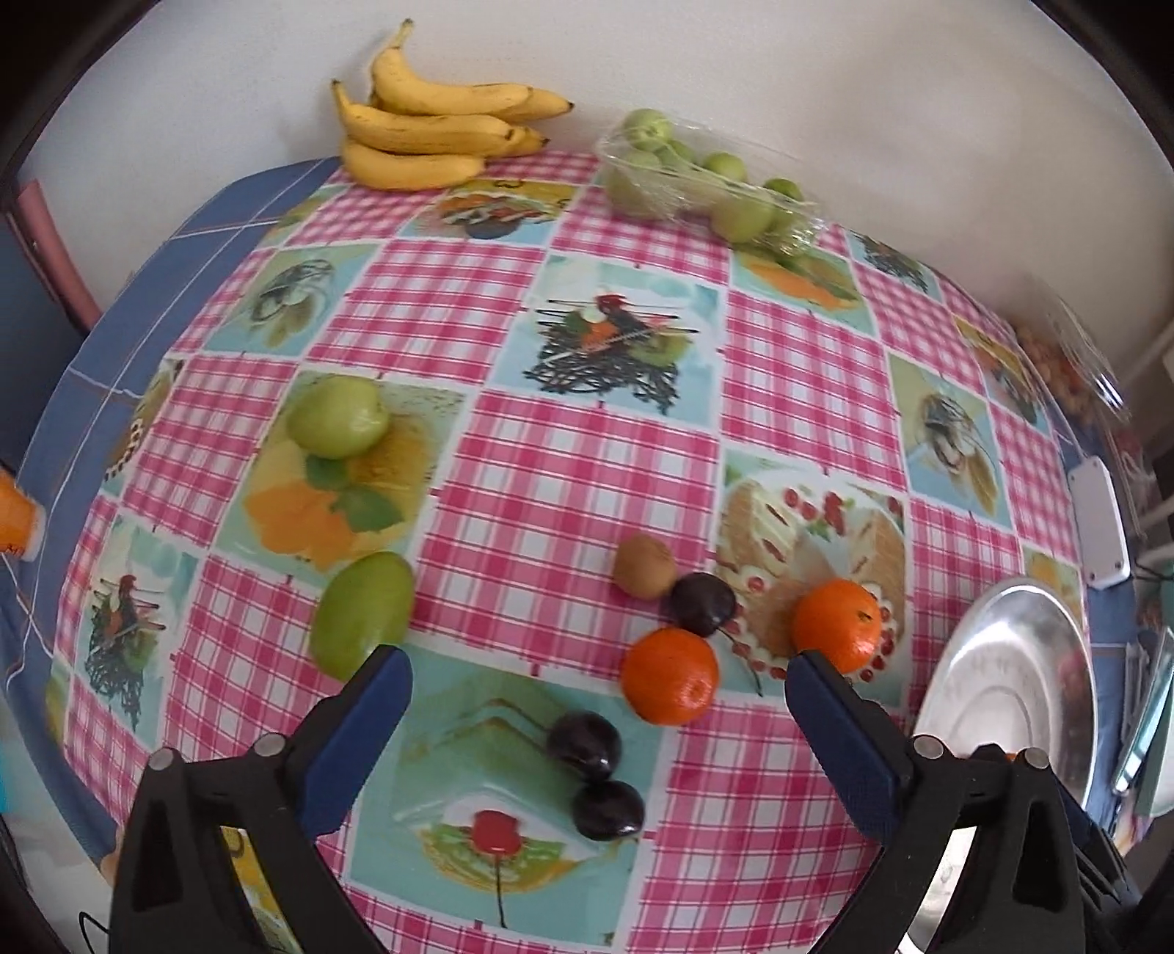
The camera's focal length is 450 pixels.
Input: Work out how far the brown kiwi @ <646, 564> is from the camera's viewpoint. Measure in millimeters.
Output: ~168 mm.
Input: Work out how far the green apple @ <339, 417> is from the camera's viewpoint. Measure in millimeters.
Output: ~171 mm.
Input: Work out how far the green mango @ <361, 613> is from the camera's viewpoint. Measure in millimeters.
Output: ~143 mm.
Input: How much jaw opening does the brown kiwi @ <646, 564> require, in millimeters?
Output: ~25 mm.
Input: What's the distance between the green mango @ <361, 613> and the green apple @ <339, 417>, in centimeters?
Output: ~8.7 cm.
